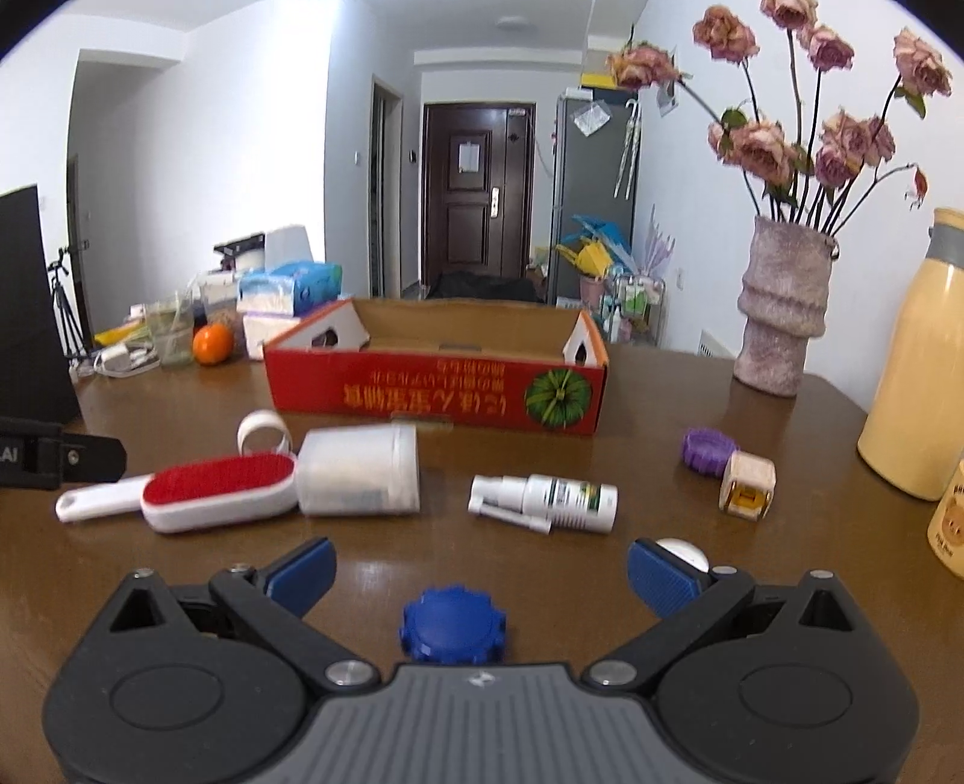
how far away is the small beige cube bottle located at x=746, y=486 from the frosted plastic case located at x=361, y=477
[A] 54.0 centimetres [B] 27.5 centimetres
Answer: [B]
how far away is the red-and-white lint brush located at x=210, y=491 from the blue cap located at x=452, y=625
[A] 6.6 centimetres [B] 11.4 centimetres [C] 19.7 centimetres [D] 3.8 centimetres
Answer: [C]
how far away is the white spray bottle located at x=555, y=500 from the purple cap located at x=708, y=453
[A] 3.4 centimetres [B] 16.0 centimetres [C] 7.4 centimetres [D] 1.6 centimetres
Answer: [B]
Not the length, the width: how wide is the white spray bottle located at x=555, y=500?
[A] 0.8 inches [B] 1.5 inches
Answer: [B]
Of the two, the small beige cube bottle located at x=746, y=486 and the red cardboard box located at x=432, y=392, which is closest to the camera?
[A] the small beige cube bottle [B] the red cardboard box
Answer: [A]
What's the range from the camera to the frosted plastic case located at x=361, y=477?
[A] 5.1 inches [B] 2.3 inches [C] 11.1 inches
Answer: [C]
